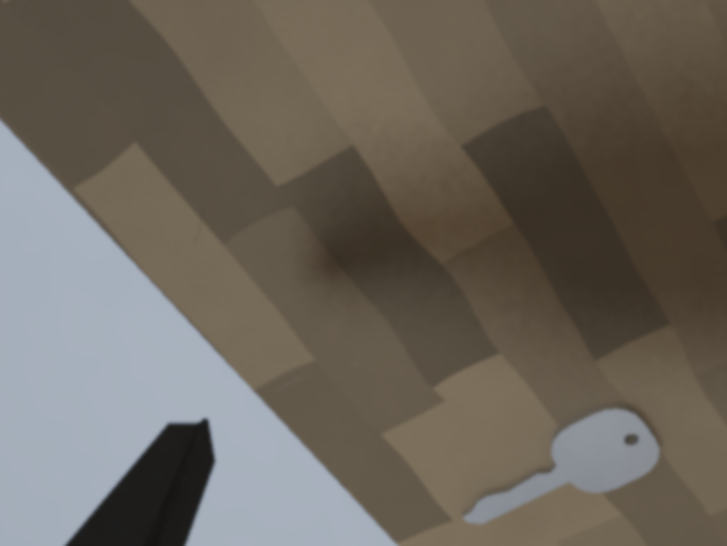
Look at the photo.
Comparing how far point 18,514 and point 249,223 are from the camera, the farther is point 18,514.
Out of point 448,107 and point 567,473, closest to the camera is point 448,107.
As far as I can tell, point 722,415 is 8.6 inches from the camera.
Of point 608,393 and point 518,91, the one with the larger depth is point 608,393.
The depth at the key at 582,459 is 8.9 inches.
The estimated distance from the key at 582,459 to point 18,514 is 6.1 inches.
Taking depth into account, point 608,393 and point 249,223 are 3.8 inches apart.
